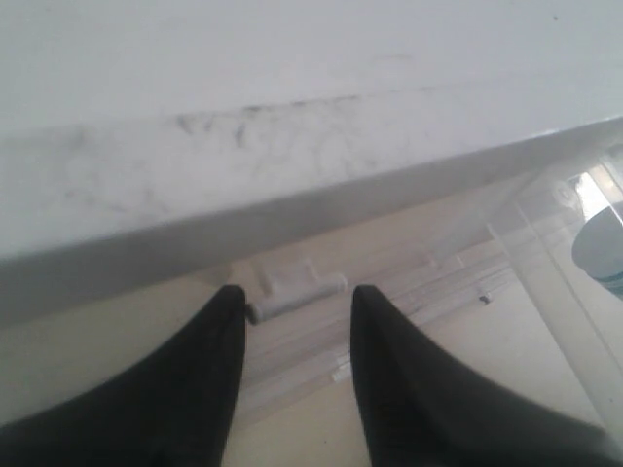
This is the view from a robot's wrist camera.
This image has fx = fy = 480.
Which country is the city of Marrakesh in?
Morocco
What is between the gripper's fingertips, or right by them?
A small pale tab
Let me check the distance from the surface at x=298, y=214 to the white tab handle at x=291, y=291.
Close to 1.8 in.
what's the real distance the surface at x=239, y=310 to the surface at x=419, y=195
About 2.0 in apart.
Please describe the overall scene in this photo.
Two dark gripper fingers reach up from the bottom of the view toward a small pale tab. A broad white surface with a few dark smudges fills the upper part, and below it is a pale beige area with clear or whitish parts. Part of a rounded, pale bluish object shows at the right edge.
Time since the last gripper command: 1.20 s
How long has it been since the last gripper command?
1.20 s
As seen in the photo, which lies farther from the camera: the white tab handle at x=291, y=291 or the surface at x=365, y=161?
The white tab handle at x=291, y=291 is further.
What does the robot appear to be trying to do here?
Grasp a small pale tab
